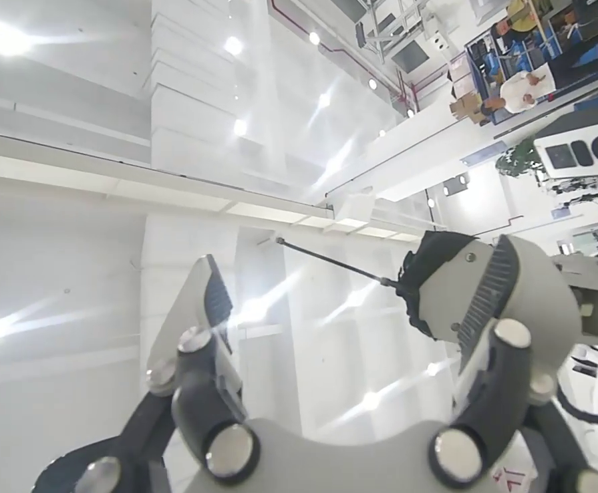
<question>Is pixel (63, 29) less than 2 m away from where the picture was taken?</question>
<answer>no</answer>
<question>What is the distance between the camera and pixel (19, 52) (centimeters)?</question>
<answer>334.0</answer>
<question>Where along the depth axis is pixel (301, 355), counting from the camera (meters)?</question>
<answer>4.078</answer>
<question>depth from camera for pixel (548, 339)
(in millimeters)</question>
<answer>75</answer>
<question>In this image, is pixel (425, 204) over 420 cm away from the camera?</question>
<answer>yes</answer>
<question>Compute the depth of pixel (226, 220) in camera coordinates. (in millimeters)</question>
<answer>3582</answer>
